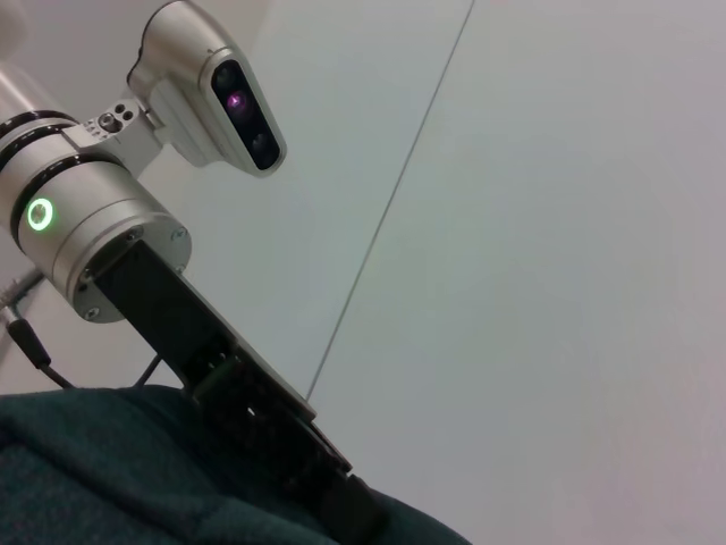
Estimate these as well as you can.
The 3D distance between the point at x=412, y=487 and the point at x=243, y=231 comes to 316 mm.
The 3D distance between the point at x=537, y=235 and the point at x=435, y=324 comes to 95 mm.
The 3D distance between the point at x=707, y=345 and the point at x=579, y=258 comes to 92 mm.
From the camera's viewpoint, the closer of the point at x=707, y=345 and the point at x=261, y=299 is the point at x=707, y=345.
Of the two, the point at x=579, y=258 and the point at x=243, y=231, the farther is the point at x=243, y=231.
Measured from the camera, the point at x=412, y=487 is 465 mm away.
